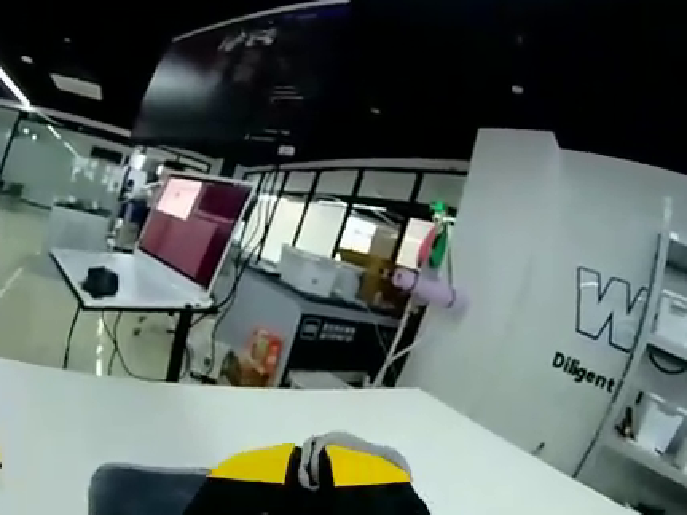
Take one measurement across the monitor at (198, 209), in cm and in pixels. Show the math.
Actual size ≈ 21.8 cm
Opposite edges: (171, 268), (213, 178)
Size in the image = √((213 − 171)² + (268 − 178)²) = 99 px
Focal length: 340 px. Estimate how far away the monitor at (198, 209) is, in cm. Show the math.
Distance from the camera = focal length × actual size / size in the image = 340 × 21.8 / 99 = 74.9 cm
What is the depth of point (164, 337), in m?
2.848
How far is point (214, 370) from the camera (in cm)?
223.8
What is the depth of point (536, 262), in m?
2.011
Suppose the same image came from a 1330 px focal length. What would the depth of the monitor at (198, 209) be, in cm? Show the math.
Distance from the camera = focal length × actual size / size in the image = 1330 × 21.8 / 99 = 292.9 cm
